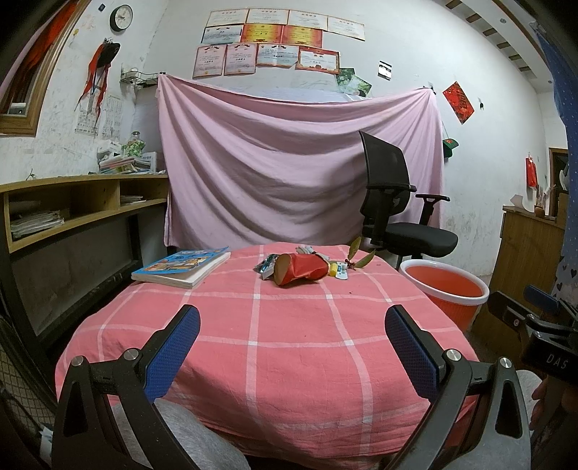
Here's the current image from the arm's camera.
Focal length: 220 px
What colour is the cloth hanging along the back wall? The hanging cloth is pink.
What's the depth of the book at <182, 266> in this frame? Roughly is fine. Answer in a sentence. I'd estimate 37 cm.
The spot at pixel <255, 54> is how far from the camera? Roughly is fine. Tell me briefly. 102 cm.
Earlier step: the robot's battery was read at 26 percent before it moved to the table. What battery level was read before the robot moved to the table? 26 percent
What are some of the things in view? A covered table, a book, a crumpled packet, an office chair, a tub, shelves and a wall clock.
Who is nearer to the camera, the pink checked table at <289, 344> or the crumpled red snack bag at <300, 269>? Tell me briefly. The pink checked table, by the look of it.
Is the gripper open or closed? The gripper is open.
